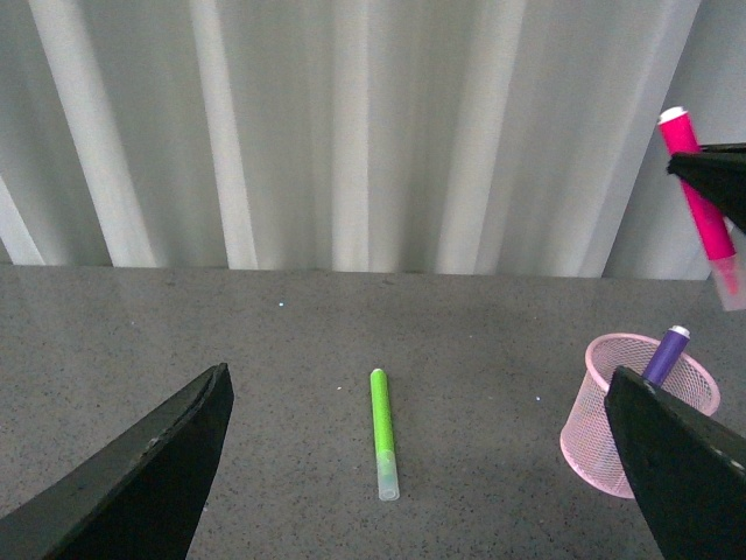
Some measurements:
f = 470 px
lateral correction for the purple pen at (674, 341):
Right
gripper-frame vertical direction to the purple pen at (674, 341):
Down
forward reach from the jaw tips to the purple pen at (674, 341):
20.7 centimetres
